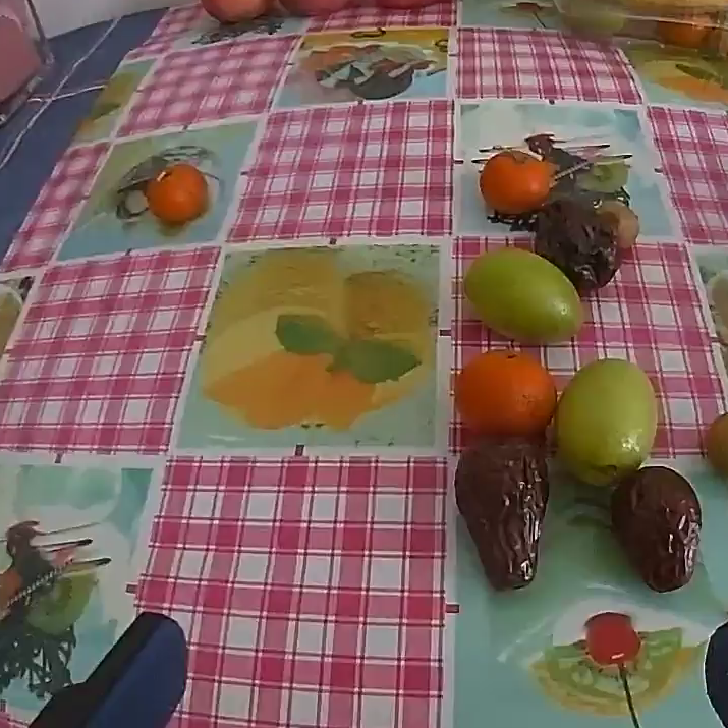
range to the orange @ (507, 391): 231 mm
the orange @ (507, 391) width: 39 mm
the green fruit @ (609, 404) est. width: 38 mm
the green fruit @ (609, 404) distance to camera: 225 mm
